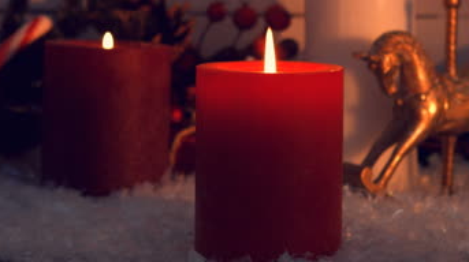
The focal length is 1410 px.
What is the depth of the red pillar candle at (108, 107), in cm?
83.6
